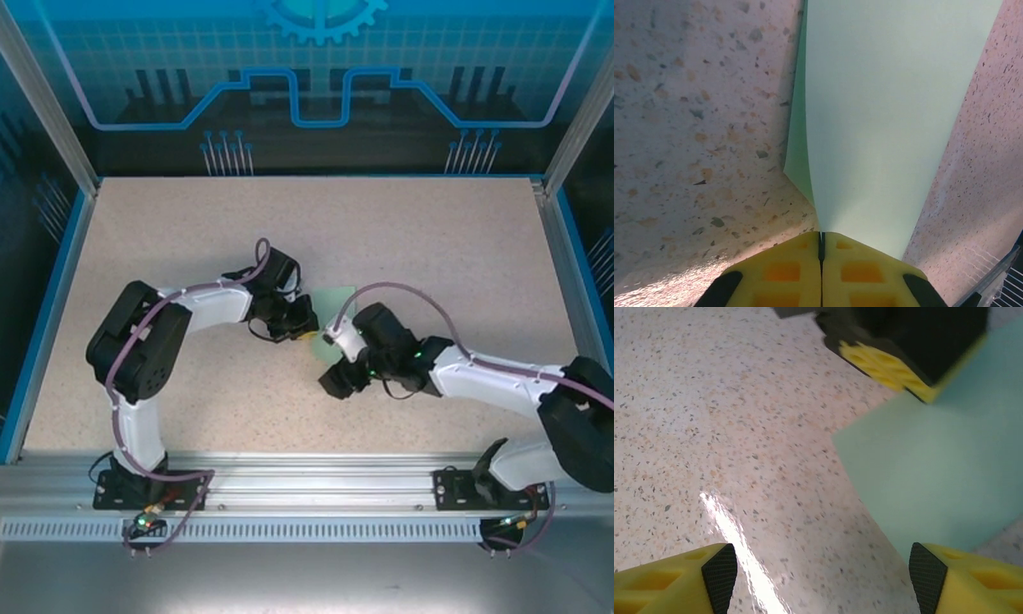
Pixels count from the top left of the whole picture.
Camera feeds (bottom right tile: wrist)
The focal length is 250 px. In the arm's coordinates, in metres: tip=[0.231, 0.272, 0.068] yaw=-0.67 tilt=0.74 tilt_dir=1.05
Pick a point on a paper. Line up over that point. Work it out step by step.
Paper: at (946, 473)
Spot straight below the gripper: (836, 546)
Error right in the image ≈ 0.068 m
Error up in the image ≈ 0.042 m
Image right, in the arm's axes = (cos(yaw), sin(yaw)) = (cos(-0.67), sin(-0.67)) = (0.784, -0.621)
Image up, in the arm's axes = (-sin(yaw), cos(yaw)) = (0.621, 0.784)
Move = error right × image right + error up × image up = 0.068 × (0.784, -0.621) + 0.042 × (0.621, 0.784) = (0.079, -0.009) m
Goal = tip + move = (0.231, 0.272) + (0.079, -0.009) = (0.310, 0.263) m
Distance to move = √(0.079² + (-0.009)²) = 0.080 m
Lined up to begin with (within 0.02 m)? 0.080 ≥ 0.02, so no
